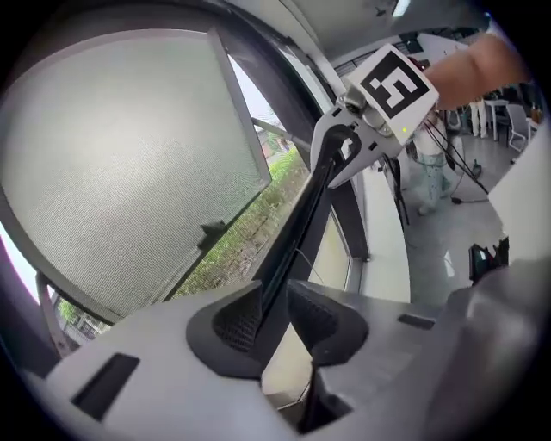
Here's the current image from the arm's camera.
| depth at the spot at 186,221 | 14.2 inches |
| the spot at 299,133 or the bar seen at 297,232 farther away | the spot at 299,133 |
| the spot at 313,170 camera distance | 7.9 inches |
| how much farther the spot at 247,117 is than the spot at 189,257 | 3.8 inches |
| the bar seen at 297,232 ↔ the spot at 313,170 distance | 4.2 inches |
